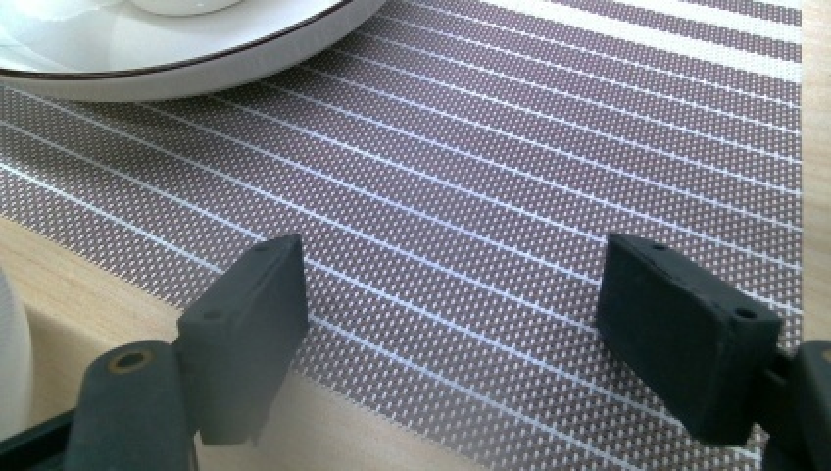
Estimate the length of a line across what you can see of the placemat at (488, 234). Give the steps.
Actual span: about 21.0 cm
Endpoints: (44, 234), (800, 234)
Apparent span = 800 - 44 = 756 px
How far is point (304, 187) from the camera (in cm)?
12.6
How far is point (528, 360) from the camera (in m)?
0.100
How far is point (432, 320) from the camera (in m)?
0.105
